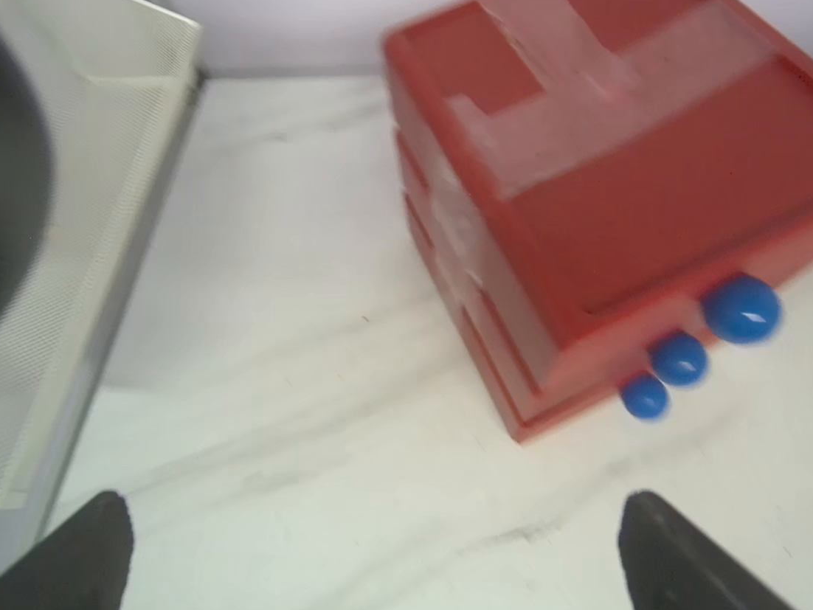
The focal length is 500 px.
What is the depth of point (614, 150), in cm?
23.3
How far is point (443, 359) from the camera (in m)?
0.426
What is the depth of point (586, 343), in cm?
21.2
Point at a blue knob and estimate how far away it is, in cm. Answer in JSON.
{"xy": [740, 305], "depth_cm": 21.6}
